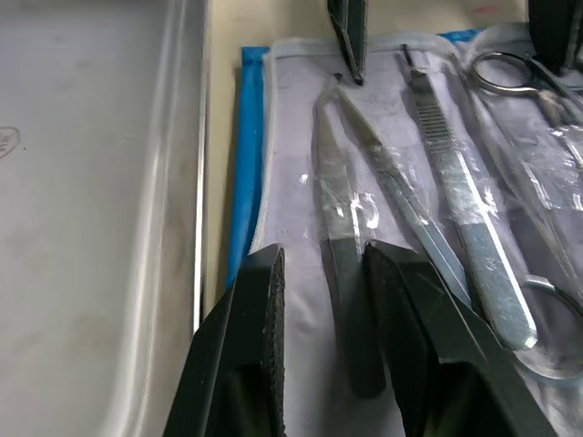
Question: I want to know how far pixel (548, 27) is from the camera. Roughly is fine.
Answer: 131 millimeters.

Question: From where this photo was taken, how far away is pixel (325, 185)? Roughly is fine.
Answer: 118 millimeters.

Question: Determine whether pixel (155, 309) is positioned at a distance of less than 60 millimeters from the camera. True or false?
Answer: False.

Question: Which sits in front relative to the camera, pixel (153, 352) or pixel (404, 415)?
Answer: Pixel (404, 415).

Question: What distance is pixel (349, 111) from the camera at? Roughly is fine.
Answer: 136 millimeters.

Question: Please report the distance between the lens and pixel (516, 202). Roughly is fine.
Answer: 109 millimeters.

